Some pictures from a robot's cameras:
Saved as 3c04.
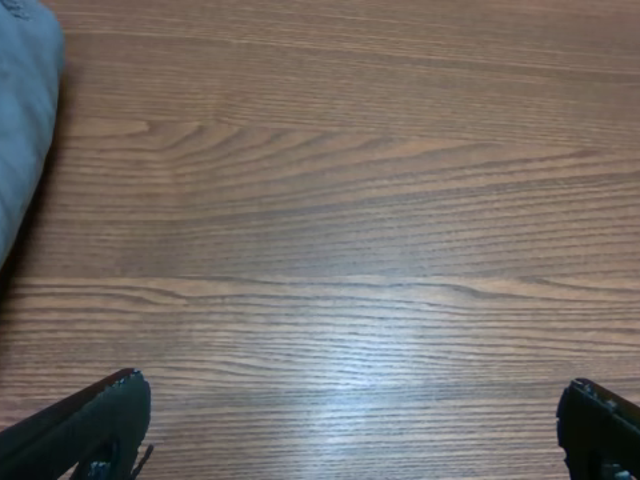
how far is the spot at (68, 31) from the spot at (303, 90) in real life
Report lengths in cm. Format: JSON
{"answer_cm": 19.4}

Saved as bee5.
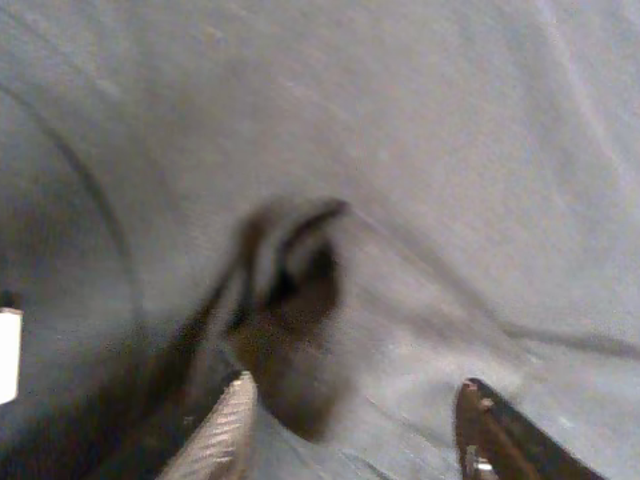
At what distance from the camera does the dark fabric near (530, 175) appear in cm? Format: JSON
{"answer_cm": 20.8}

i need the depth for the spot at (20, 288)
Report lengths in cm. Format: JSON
{"answer_cm": 14.6}

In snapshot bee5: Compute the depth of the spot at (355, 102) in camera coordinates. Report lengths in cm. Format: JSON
{"answer_cm": 17.7}

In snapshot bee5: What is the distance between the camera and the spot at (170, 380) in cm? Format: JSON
{"answer_cm": 16.2}

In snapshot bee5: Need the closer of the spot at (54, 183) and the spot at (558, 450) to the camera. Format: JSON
{"answer": "spot at (558, 450)"}

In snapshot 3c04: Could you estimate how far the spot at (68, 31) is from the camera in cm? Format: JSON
{"answer_cm": 36.5}

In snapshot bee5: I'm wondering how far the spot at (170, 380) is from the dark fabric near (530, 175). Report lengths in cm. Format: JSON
{"answer_cm": 18.6}

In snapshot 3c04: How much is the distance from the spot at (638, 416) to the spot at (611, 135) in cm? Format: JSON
{"answer_cm": 39.0}

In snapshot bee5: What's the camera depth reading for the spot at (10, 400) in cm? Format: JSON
{"answer_cm": 14.7}

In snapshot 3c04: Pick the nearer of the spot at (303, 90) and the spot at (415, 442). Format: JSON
{"answer": "spot at (415, 442)"}

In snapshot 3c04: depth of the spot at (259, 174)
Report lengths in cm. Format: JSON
{"answer_cm": 32.3}

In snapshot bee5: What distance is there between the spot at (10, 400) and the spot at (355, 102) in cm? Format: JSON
{"answer_cm": 16.0}

